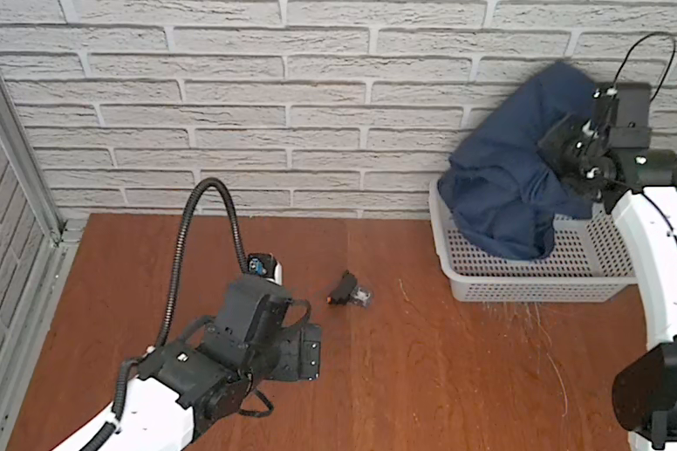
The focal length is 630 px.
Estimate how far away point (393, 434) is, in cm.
97.1
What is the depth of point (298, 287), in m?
1.152
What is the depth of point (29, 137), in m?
1.114
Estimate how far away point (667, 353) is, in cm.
59.5
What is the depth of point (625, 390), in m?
0.671
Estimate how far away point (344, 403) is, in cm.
99.4
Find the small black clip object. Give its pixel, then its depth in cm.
(347, 291), 112.3 cm
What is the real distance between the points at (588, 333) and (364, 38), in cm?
62.3
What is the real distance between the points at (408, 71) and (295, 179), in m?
0.292
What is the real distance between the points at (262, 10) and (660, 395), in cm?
75.5
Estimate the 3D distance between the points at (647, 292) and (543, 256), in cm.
34.8
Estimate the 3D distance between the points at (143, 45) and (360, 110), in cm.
36.7
